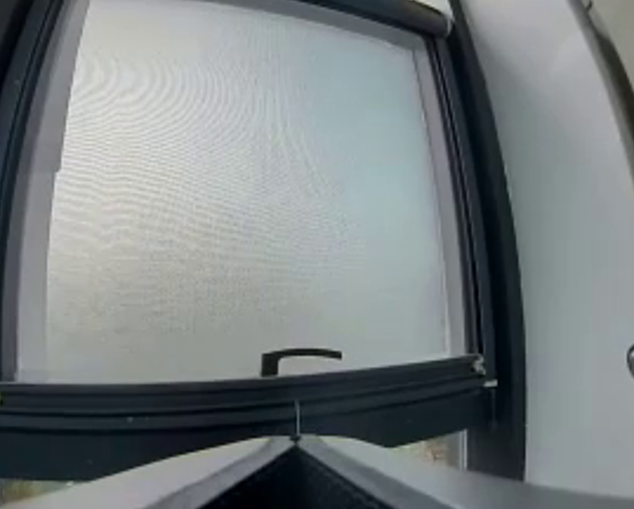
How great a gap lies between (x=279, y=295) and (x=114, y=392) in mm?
295

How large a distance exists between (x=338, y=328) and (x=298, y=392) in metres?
0.150

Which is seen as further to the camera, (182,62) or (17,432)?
(182,62)

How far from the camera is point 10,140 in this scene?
39.5 centimetres

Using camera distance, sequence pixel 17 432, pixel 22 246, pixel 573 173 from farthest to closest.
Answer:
1. pixel 573 173
2. pixel 22 246
3. pixel 17 432

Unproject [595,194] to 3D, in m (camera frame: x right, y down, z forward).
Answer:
(0.454, -0.102, 0.505)

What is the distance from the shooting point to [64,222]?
1.542ft

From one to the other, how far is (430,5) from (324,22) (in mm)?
274

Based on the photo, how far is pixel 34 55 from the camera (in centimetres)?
42.5

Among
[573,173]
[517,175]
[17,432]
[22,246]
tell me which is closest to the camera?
[17,432]

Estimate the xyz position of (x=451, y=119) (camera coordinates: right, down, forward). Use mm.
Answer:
(287, -290, 721)

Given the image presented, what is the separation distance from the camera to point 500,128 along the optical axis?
704 millimetres

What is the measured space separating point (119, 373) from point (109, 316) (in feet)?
0.284

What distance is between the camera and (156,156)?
0.545m

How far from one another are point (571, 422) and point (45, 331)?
0.859 metres

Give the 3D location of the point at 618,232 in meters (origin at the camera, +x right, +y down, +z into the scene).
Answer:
(0.466, -0.039, 0.465)

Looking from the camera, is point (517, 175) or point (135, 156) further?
point (517, 175)

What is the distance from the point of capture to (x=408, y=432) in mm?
562

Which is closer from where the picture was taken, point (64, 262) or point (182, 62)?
point (64, 262)

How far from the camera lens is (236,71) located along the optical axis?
0.630 m

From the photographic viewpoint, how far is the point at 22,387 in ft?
1.171

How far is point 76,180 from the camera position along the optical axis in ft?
1.598

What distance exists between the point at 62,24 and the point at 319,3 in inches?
19.42
